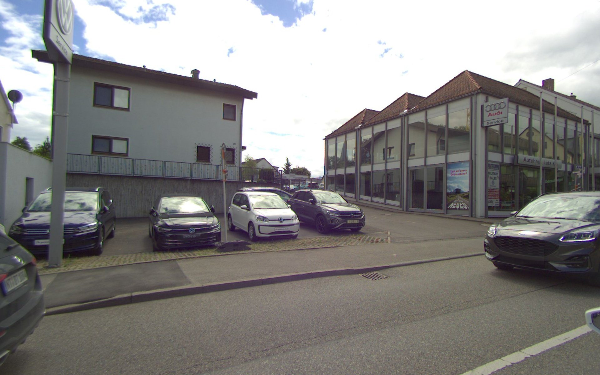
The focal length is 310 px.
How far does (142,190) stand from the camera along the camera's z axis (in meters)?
16.6

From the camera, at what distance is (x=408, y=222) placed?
1328 cm

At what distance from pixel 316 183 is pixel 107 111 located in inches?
743

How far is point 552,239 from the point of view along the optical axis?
5.04 metres

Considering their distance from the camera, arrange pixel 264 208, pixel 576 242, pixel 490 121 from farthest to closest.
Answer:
pixel 490 121
pixel 264 208
pixel 576 242

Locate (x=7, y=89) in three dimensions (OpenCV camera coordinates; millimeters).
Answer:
(-24232, -7874, 25263)

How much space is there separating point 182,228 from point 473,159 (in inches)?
596

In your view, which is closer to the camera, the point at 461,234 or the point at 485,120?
the point at 461,234

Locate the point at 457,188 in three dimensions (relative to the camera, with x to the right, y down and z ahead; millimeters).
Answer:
(8701, -48, 17235)

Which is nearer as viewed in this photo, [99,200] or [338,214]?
[99,200]

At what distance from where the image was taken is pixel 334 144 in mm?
28164

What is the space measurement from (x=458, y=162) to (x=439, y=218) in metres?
4.50

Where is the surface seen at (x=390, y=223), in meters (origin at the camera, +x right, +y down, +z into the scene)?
(3.75, 1.37, 13.08)

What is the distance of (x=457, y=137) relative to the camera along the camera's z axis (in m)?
32.0

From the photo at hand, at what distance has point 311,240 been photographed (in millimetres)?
8471

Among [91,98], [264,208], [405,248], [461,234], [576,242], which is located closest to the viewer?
[576,242]

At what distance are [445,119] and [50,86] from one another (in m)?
18.0

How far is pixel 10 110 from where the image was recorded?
82.6 feet

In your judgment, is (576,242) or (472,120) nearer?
(576,242)

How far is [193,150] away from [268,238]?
12.7 metres

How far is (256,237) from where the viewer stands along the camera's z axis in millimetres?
9310

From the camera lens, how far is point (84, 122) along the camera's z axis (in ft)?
55.5

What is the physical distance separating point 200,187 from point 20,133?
149 feet
